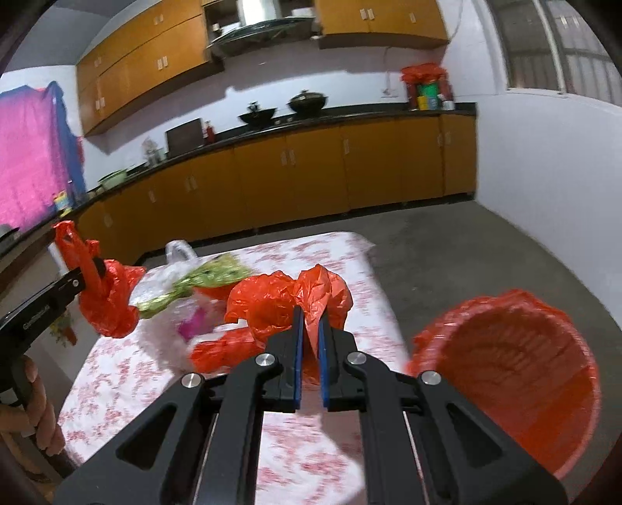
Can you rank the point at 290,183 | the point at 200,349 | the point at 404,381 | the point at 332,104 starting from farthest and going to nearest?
the point at 332,104
the point at 290,183
the point at 200,349
the point at 404,381

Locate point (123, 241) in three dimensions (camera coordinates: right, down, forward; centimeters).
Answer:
(-159.4, -9.8, 158.2)

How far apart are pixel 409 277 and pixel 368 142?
0.972 m

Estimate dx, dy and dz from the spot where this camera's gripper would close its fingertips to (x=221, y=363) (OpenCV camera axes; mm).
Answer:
(-100, 86, 103)

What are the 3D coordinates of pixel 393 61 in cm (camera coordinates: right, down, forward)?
(76.7, -177.4, 159.4)

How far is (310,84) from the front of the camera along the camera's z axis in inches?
68.08

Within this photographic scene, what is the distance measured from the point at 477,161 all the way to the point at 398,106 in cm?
87.2

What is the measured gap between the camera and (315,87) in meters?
1.744

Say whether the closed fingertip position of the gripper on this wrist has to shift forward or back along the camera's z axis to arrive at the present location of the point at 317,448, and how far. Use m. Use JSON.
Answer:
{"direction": "forward", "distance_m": 0.040}

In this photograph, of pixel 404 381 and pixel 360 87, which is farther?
pixel 360 87

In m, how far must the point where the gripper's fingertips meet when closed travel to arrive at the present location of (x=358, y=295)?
0.234

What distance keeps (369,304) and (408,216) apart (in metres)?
1.541

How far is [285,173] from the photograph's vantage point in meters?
1.609

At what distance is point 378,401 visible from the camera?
57 millimetres

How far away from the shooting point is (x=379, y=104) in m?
1.814

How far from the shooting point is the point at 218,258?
37.4 cm

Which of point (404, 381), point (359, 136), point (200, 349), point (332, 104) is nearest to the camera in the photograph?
point (404, 381)

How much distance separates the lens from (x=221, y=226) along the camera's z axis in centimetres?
178.5

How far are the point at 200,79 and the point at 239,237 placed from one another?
157.0cm

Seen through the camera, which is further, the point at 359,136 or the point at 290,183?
the point at 290,183

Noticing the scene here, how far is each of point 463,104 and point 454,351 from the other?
211.9 cm

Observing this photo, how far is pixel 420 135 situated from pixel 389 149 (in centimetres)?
27.8

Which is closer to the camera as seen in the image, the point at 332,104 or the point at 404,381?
the point at 404,381

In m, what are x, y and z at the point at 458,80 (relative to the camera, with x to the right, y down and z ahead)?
(1.270, -1.480, 1.368)

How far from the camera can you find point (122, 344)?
32.0 cm

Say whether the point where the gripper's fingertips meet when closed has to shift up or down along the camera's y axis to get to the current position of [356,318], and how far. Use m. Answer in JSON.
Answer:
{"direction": "down", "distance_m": 0.053}

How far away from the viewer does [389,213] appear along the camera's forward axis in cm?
176.6
